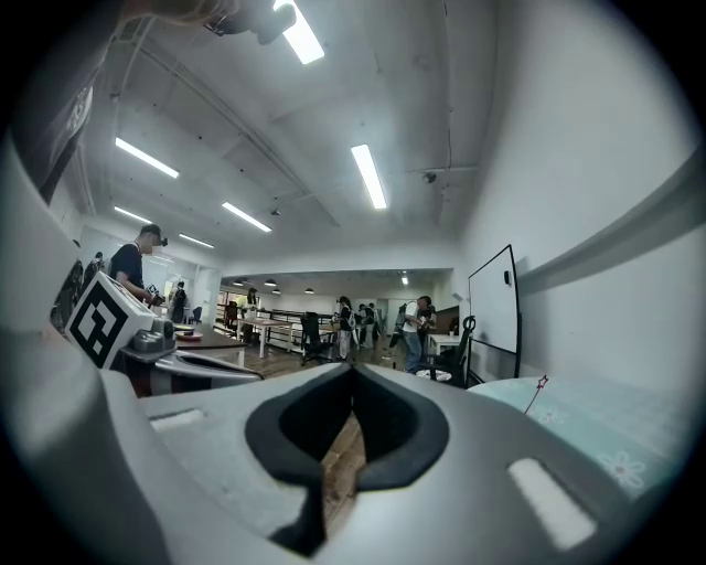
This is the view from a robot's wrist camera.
(1) nearer the camera? the surface at (296, 212) or the surface at (242, 260)
Solution: The surface at (296, 212)
(2) I want to know how far the surface at (234, 291) is from the camera. Answer in metres.
Solution: 5.42m
(3) Estimate depth: the surface at (392, 308). Answer in metres.
Solution: 5.49m
(4) How far into the scene is the surface at (333, 235), counting from the camera? Answer in metres.
Solution: 4.49m
(5) The surface at (277, 254) is further than the surface at (266, 228) by how much? Answer in metres.
Solution: 1.30m
